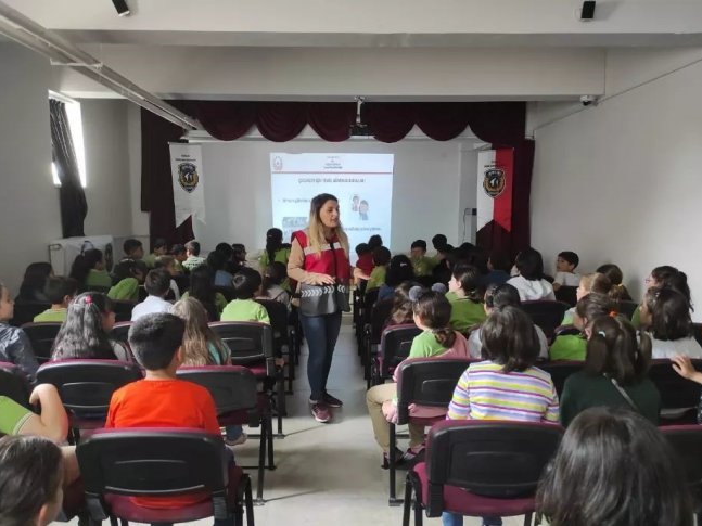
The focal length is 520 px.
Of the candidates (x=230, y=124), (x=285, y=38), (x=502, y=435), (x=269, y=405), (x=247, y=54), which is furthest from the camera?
(x=230, y=124)

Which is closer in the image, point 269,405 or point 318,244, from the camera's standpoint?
point 269,405

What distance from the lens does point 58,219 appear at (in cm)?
578

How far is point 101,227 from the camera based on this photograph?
735 cm

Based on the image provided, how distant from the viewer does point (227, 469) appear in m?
1.60

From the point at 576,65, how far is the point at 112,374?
219 inches

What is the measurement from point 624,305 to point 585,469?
321 cm

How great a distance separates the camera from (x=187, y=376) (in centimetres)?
221

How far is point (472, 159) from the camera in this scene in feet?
30.0

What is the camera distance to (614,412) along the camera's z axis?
866 mm

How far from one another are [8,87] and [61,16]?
154 cm

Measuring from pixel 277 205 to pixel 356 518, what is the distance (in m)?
6.90

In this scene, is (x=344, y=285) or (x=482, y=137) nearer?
(x=344, y=285)

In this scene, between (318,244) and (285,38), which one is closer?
(318,244)

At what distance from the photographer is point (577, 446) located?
0.84 meters

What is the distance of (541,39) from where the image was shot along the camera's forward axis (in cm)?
391

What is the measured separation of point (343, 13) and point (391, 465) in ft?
9.92

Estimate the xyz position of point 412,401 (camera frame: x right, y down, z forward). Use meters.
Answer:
(0.27, 0.62, 2.33)

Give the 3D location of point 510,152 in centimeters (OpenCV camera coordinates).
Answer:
(226, -157, 744)

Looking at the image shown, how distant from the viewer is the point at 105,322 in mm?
2484

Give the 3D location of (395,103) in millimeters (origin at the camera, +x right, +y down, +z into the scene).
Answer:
(630, -2262, 7435)

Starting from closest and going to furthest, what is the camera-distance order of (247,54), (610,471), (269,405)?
(610,471) → (269,405) → (247,54)

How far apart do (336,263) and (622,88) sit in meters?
3.84
